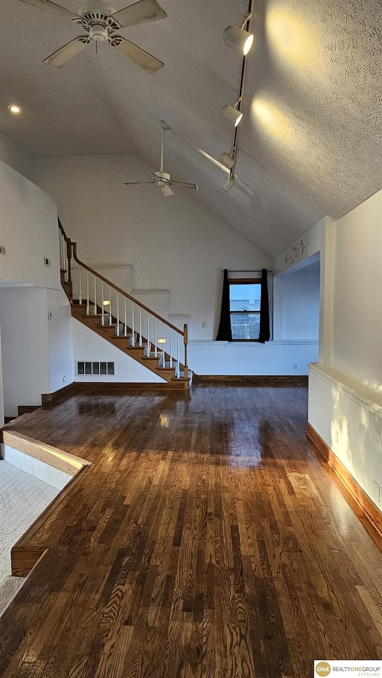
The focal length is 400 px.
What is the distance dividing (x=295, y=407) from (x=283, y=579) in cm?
422

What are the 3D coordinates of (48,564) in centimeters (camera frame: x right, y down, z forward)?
(-85, 134, 238)

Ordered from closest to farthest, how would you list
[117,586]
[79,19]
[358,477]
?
[117,586], [79,19], [358,477]

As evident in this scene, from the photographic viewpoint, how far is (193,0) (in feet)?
9.09

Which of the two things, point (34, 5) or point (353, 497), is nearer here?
point (34, 5)

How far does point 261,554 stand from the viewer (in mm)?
2455

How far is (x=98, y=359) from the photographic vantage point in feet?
25.3

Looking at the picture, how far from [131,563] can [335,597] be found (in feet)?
3.75

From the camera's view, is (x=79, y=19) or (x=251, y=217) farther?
(x=251, y=217)

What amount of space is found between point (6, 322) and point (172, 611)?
5675 mm

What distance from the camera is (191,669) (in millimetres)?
1669

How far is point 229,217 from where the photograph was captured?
796cm

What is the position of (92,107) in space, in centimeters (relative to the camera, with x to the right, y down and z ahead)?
(-166, -391, 673)

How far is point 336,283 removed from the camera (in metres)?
4.36

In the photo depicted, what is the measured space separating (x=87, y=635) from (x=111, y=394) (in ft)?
18.3

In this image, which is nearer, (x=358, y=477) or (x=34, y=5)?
(x=34, y=5)

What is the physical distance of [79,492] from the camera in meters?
3.32

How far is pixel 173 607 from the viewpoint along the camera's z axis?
2016 millimetres

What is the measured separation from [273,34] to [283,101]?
0.58m

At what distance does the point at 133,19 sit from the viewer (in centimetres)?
254

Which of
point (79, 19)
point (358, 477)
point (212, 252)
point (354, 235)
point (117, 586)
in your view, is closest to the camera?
point (117, 586)

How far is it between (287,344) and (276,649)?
7.06m

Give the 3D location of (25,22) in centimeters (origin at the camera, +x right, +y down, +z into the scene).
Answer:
(-193, -370, 467)
